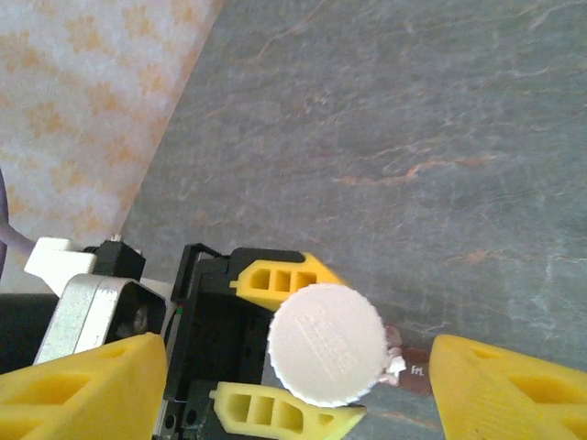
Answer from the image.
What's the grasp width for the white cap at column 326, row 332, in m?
I'd put it at 0.040 m.
